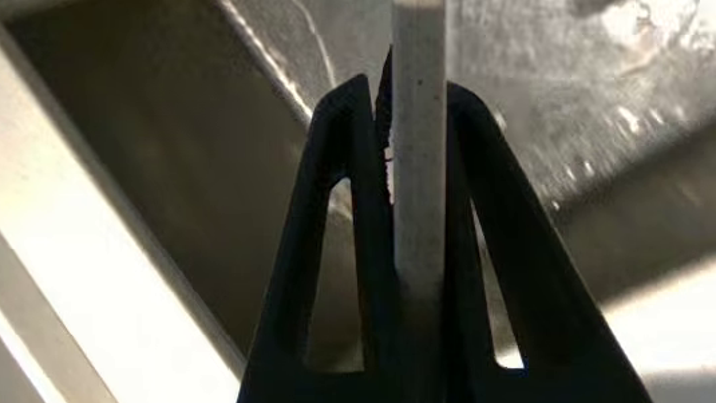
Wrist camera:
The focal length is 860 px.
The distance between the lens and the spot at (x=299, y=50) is 30.3 inches.
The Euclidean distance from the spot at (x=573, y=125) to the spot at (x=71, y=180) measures 16.1 inches.
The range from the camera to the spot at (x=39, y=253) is 31.7 inches.
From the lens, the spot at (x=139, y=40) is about 29.4 inches away.
